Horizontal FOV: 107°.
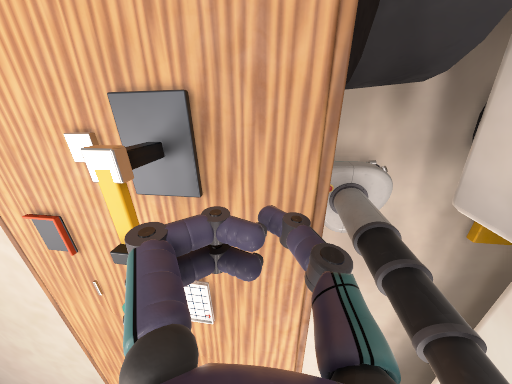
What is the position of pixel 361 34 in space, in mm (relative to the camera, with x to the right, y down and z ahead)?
(287, -428, 512)

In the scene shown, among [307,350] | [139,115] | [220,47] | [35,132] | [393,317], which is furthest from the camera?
[307,350]

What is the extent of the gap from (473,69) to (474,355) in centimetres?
123.0

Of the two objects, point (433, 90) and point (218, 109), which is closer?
point (218, 109)

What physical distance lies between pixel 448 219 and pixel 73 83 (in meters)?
1.820

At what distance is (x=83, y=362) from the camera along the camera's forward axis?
293.5 centimetres

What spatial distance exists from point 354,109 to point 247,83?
95.5 cm

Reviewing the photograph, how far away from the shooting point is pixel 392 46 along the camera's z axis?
1.602 feet

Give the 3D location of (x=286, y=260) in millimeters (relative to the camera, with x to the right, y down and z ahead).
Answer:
(72, 161, 442)

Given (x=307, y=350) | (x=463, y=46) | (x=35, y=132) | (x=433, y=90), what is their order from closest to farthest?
(x=35, y=132) < (x=463, y=46) < (x=433, y=90) < (x=307, y=350)

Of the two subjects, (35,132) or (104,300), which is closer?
(35,132)

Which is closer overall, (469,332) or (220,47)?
(220,47)

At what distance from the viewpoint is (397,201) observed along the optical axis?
3.939 feet

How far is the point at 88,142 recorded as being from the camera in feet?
1.239

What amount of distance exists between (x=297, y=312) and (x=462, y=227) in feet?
4.596

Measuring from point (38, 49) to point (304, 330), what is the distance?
2.806 ft

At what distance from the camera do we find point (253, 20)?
0.898 ft

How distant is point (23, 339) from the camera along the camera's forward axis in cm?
292.5

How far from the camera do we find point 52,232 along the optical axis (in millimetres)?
518

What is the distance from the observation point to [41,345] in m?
2.914

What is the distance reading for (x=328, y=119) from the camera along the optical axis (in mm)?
311

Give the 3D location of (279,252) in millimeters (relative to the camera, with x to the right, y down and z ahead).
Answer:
(54, 140, 436)

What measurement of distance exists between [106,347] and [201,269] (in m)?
1.081
